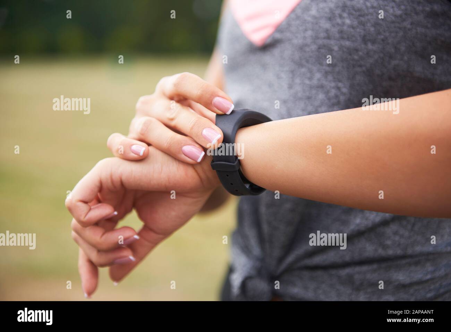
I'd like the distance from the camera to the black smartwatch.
40.1 cm.
